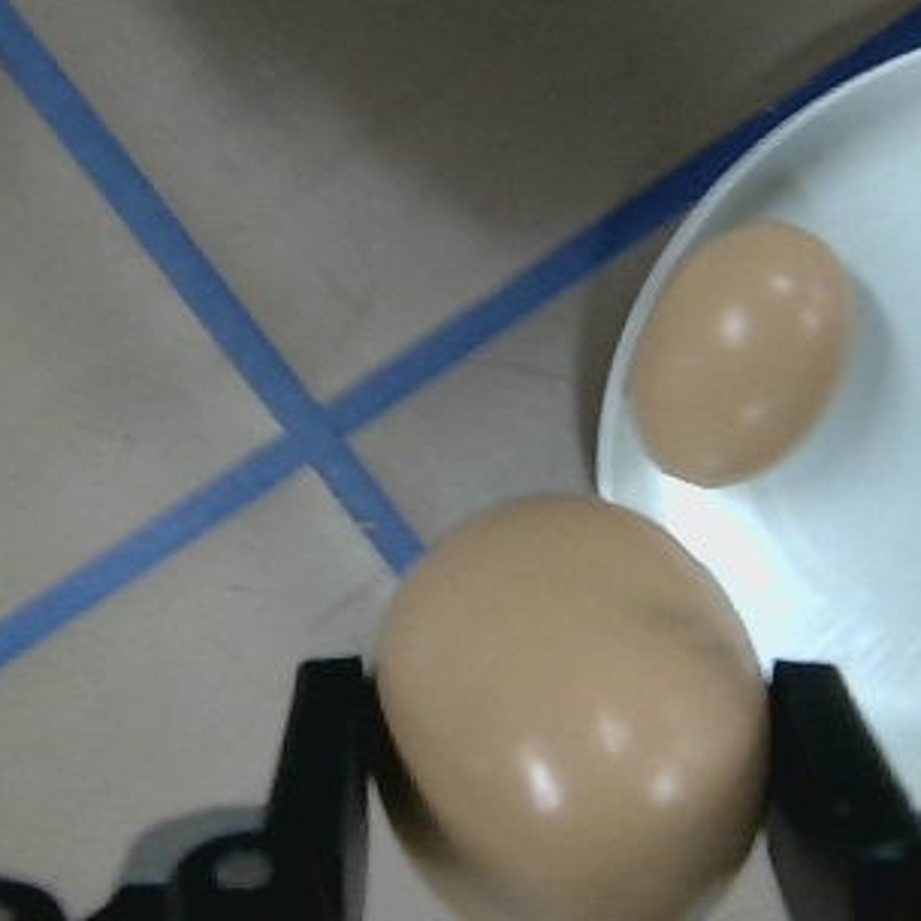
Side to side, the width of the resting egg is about 0.043 m.
